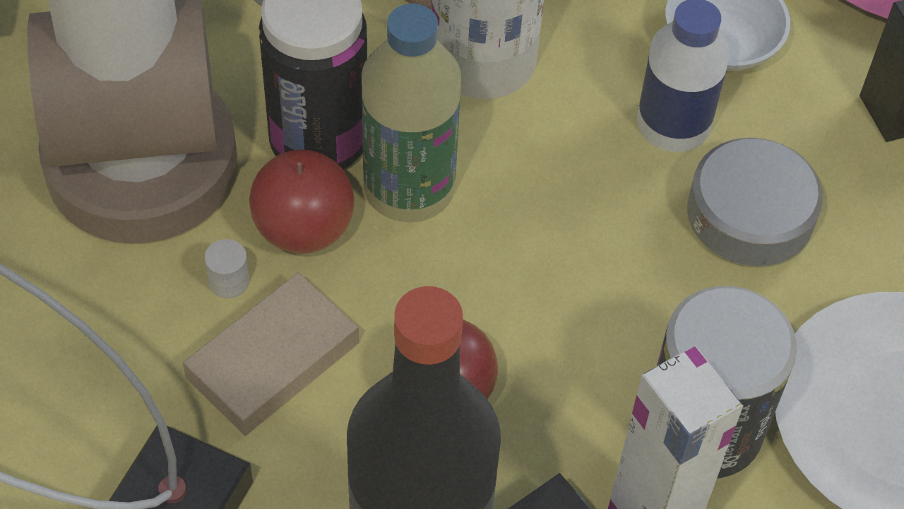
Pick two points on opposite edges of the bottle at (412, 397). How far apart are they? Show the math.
Actual span ≈ 6.0 cm
Opposite edges: (361, 397), (485, 397)
Apparent span = 485 − 361 = 124 px
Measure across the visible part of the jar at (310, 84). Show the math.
Actual span ≈ 6.2 cm
Opposite edges: (263, 84), (361, 84)
Apparent span = 361 − 263 = 98 px
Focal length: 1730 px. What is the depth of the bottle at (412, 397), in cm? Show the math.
Distance = focal length × actual span / apparent span = 1730 × 6.0 / 124 = 83.7 cm
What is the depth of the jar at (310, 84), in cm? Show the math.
Distance = focal length × actual span / apparent span = 1730 × 6.2 / 98 = 109.4 cm
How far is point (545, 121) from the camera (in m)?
1.197
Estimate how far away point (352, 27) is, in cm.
106.1
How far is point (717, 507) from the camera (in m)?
1.041
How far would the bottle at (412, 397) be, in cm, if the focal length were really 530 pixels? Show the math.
Distance = focal length × actual span / apparent span = 530 × 6.0 / 124 = 25.6 cm
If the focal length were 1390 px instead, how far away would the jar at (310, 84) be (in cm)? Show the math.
Distance = focal length × actual span / apparent span = 1390 × 6.2 / 98 = 87.9 cm
